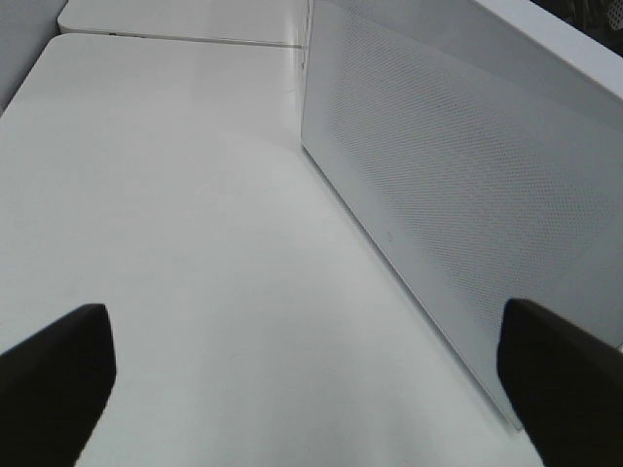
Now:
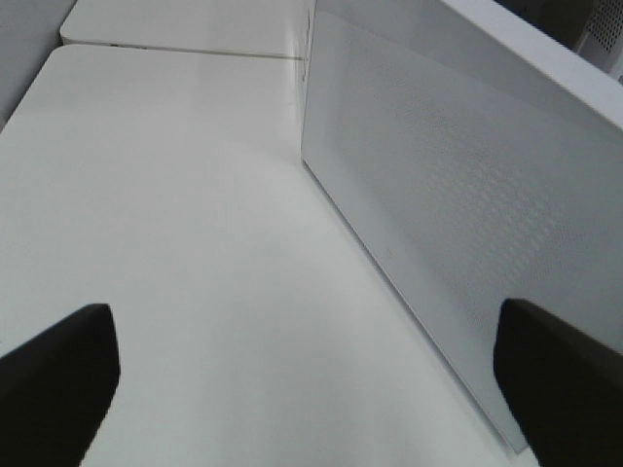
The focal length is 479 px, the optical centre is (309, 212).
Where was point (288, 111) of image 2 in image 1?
[288, 99]
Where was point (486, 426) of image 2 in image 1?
[486, 404]
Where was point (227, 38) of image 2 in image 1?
[225, 26]
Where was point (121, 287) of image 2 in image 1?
[124, 272]
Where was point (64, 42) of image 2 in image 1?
[62, 31]
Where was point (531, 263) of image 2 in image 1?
[531, 240]
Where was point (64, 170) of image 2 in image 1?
[65, 158]
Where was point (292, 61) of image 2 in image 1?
[292, 49]
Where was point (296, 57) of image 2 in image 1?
[295, 45]
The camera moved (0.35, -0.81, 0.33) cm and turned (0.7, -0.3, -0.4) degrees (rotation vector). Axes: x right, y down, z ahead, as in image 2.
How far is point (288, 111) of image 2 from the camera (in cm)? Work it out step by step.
Same point in image 1: (288, 99)
Lens distortion: small
Corrected for the turn = (288, 99) rotated by (-0.7, 0.3, 0.4) degrees = (291, 105)
Disparity in y = 105 - 111 = -6 px, too small to triangulate
Estimated depth ≈ 59.3 cm
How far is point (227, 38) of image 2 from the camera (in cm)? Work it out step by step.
Same point in image 1: (225, 26)
Lens distortion: small
Corrected for the turn = (225, 26) rotated by (-0.7, 0.3, 0.4) degrees = (229, 32)
Disparity in y = 32 - 38 = -6 px, too small to triangulate
Estimated depth ≈ 70.1 cm
